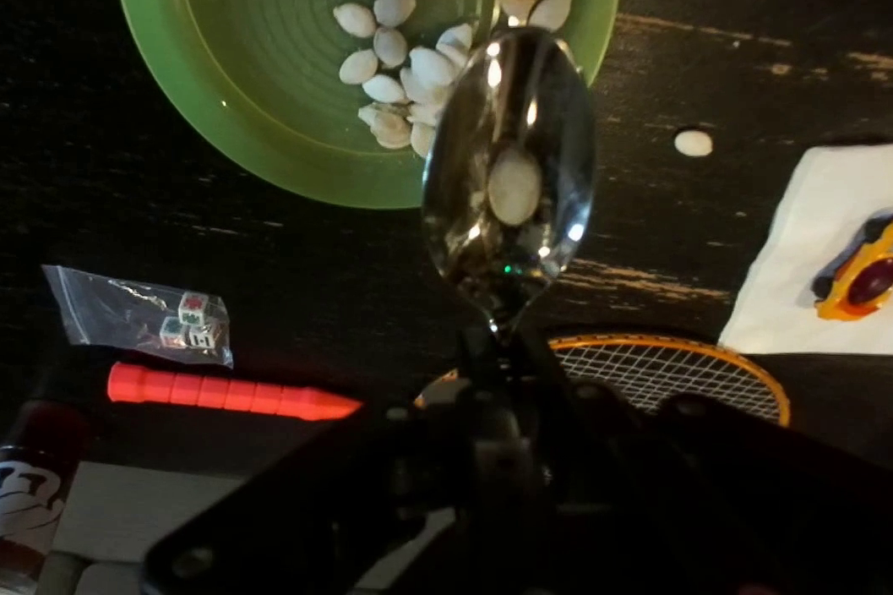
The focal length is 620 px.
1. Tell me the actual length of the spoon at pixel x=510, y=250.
6.7 cm
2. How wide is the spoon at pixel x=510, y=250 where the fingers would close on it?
4.0 cm
